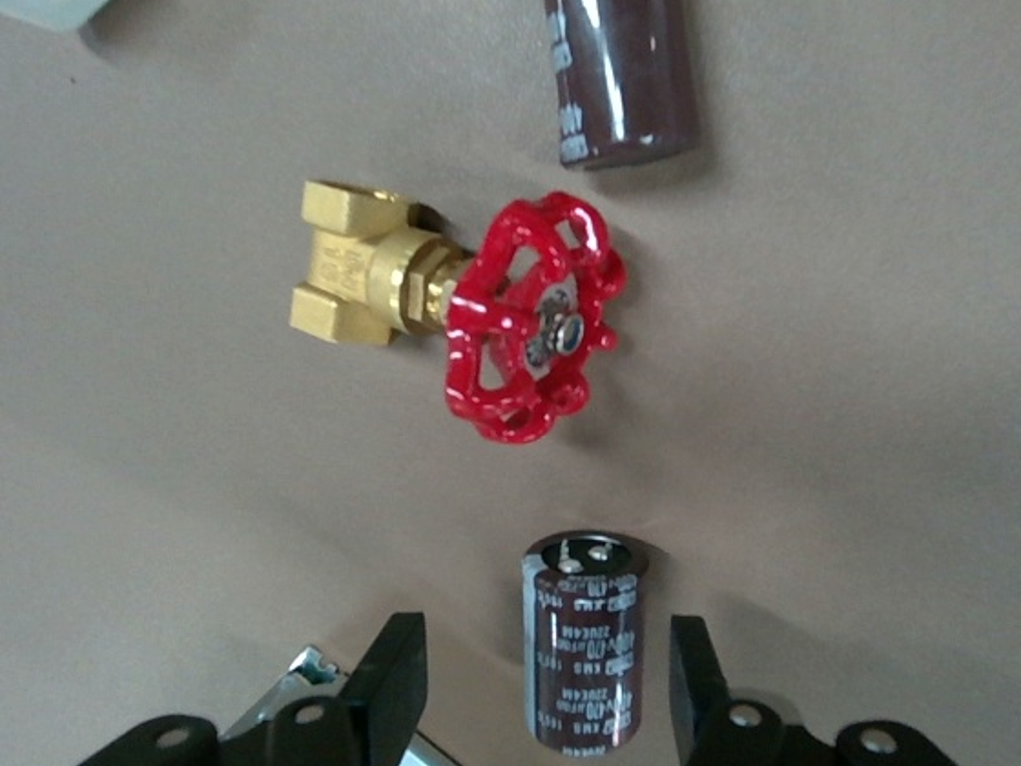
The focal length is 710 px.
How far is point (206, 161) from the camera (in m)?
0.182
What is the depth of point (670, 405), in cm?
17.2
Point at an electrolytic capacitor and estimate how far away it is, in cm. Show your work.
Pixel: (584, 641)
Endpoints: (584, 531), (584, 755)
Apparent span = 755 - 531 = 224 px
Actual span ≈ 5.2 cm
Distance from the camera = focal length · actual span / apparent span = 710 · 5.2 / 224 = 16.5 cm
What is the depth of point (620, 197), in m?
0.162
